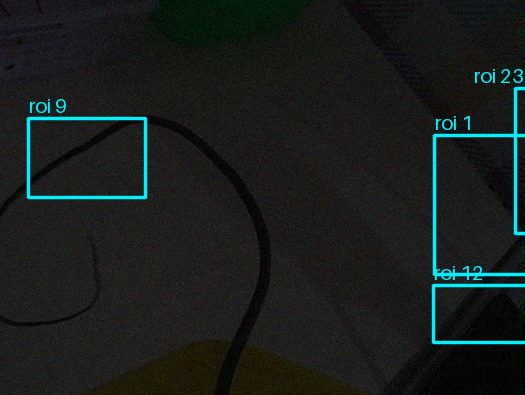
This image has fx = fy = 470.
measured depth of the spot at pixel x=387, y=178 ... 0.566 m.
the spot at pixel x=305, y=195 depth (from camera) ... 0.487 m.
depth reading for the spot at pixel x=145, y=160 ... 0.411 m.
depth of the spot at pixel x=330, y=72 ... 0.611 m.
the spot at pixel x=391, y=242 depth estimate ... 0.519 m.
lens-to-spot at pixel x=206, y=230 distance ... 0.410 m.
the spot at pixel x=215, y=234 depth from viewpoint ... 0.413 m.
